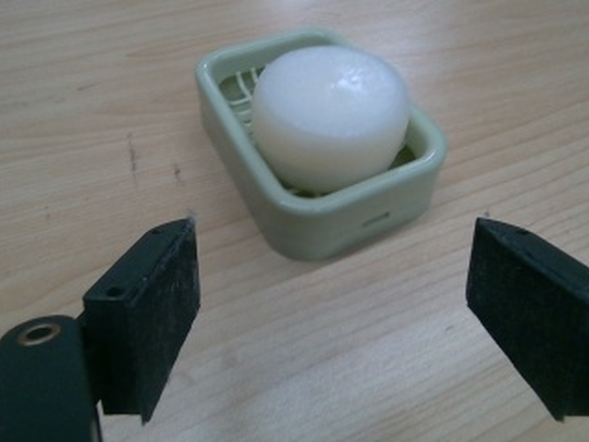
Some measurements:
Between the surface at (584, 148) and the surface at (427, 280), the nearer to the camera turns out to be the surface at (427, 280).
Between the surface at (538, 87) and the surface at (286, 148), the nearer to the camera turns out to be the surface at (286, 148).
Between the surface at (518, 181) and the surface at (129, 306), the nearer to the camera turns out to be the surface at (129, 306).
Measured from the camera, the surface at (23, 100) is 238 mm away.
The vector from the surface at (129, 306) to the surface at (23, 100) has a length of 237 mm.
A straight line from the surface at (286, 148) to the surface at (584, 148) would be 172 mm long.
